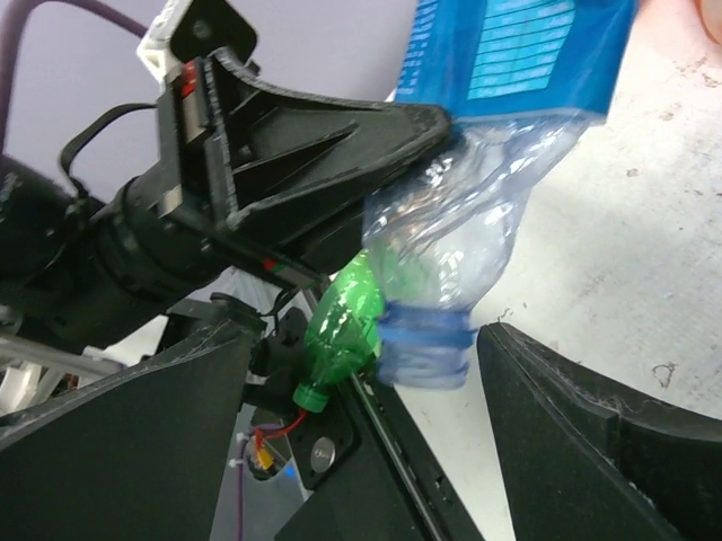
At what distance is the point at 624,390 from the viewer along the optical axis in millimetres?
90

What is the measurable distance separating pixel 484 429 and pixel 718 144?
236 mm

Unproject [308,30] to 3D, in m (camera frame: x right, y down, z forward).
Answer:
(-0.063, -0.291, 0.592)

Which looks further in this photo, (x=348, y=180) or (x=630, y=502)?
(x=348, y=180)

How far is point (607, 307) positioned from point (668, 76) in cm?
18.0

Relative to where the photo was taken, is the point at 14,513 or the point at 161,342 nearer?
the point at 14,513

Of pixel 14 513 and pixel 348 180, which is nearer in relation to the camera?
pixel 14 513

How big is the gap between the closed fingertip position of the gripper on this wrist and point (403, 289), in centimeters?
1.8

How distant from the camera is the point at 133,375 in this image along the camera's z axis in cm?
9.6

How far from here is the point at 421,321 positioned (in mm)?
147

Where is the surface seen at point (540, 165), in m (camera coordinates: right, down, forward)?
(0.050, -0.029, 0.134)

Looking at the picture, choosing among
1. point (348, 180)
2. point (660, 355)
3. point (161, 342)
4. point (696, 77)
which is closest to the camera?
point (348, 180)

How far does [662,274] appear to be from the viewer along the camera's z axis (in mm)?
289

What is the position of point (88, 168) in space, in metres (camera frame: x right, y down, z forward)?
(-0.323, -0.121, 0.584)

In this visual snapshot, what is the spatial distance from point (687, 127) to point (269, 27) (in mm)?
458

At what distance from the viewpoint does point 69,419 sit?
72mm

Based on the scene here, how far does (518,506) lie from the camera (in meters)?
0.112

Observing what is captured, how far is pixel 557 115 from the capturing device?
12.6 cm

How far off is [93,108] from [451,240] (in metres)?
0.553

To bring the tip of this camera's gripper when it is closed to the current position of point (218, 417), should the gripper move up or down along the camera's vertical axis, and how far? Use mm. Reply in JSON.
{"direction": "down", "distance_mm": 19}

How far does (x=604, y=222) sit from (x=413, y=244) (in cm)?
23.8

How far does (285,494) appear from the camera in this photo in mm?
445

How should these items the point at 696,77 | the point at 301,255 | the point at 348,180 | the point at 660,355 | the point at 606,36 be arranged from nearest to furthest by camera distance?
the point at 606,36 → the point at 348,180 → the point at 301,255 → the point at 660,355 → the point at 696,77

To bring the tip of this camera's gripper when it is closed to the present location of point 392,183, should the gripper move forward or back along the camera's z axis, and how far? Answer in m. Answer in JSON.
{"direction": "forward", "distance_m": 0.019}

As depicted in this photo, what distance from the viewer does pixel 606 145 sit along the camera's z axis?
1.169 ft

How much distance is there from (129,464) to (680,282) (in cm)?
30.2

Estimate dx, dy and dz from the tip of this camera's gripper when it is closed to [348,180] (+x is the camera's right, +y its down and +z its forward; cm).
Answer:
(-0.5, -4.8, 1.6)
